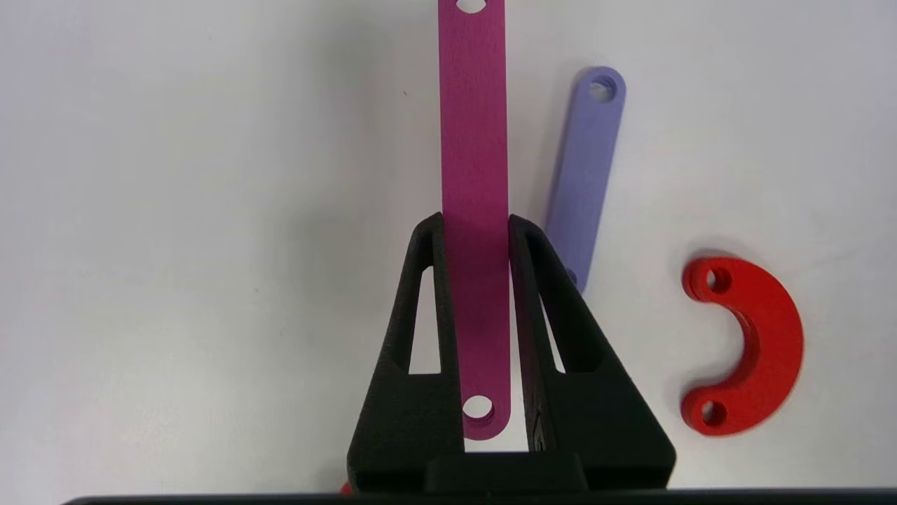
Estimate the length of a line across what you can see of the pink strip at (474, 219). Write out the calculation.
Physical size ≈ 1.7 cm
Edges: (443, 220), (508, 219)
Size in the image = √((508 - 443)² + (220 - 219)²) = 65 px
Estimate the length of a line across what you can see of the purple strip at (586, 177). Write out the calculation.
Physical size ≈ 2.0 cm
Edges: (554, 171), (607, 182)
Size in the image = √((607 - 554)² + (182 - 171)²) = 54 px
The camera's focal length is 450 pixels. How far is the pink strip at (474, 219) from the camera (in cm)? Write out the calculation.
Distance from the camera = focal length · physical size / size in the image = 450 · 1.7 / 65 = 11.8 cm
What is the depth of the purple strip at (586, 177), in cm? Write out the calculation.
Distance from the camera = focal length · physical size / size in the image = 450 · 2.0 / 54 = 16.7 cm
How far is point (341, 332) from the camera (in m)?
0.163
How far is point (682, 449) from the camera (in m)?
0.173
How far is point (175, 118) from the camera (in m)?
0.159
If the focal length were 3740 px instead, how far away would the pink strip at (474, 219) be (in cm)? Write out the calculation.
Distance from the camera = focal length · physical size / size in the image = 3740 · 1.7 / 65 = 97.8 cm
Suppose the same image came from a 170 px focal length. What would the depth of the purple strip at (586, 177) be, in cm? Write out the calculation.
Distance from the camera = focal length · physical size / size in the image = 170 · 2.0 / 54 = 6.3 cm
